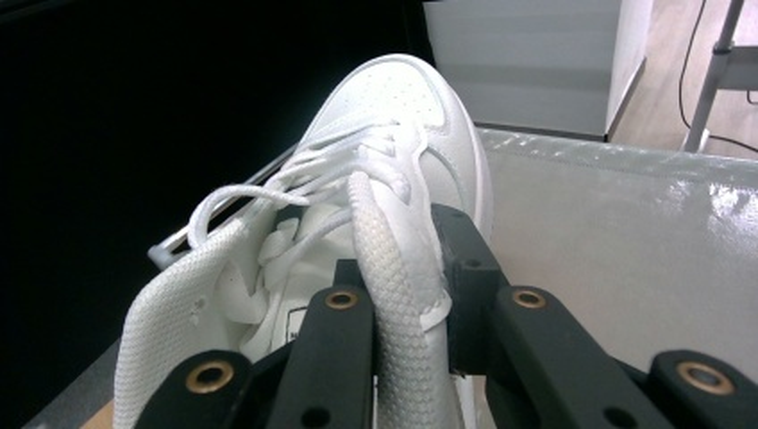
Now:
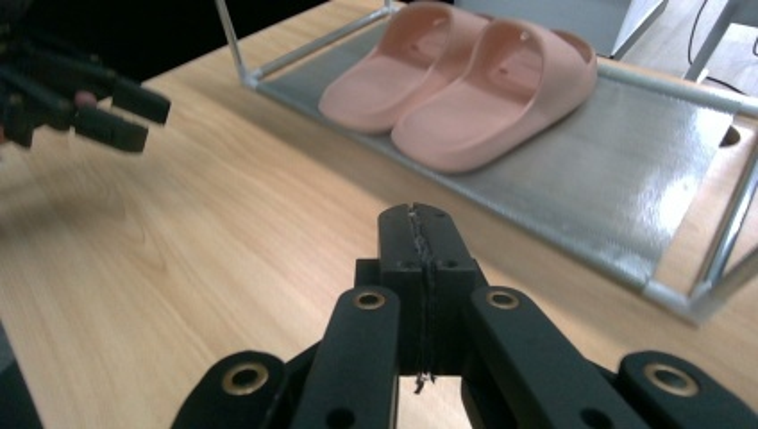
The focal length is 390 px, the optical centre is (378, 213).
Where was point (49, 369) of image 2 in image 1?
out of view
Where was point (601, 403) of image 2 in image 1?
on the gripper
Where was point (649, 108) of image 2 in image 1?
hidden
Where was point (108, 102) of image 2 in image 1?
out of view
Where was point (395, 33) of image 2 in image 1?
hidden
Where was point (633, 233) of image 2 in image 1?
out of view
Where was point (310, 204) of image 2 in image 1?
out of view
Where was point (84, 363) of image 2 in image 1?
out of view
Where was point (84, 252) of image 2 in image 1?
out of view
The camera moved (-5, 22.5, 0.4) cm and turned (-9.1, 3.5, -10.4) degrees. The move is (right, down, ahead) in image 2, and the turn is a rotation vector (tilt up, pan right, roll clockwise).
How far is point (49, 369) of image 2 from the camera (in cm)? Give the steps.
Same point in image 1: out of view, so can't triangulate
Depth by eye ≈ 24.6 cm
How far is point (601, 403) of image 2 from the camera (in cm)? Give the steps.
Same point in image 1: it moves with the camera, so can't triangulate
Depth by eye ≈ 4.8 cm
